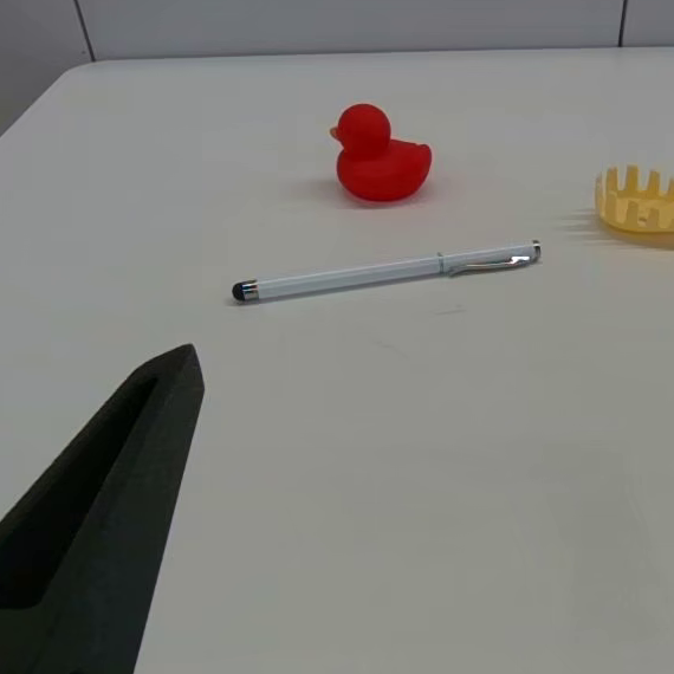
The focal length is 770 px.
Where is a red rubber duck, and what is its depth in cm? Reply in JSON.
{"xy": [378, 166], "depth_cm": 38.9}
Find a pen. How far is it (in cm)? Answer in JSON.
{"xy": [505, 257], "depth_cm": 35.2}
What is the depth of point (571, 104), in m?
0.502
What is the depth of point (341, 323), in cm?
32.1
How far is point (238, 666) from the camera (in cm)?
20.5
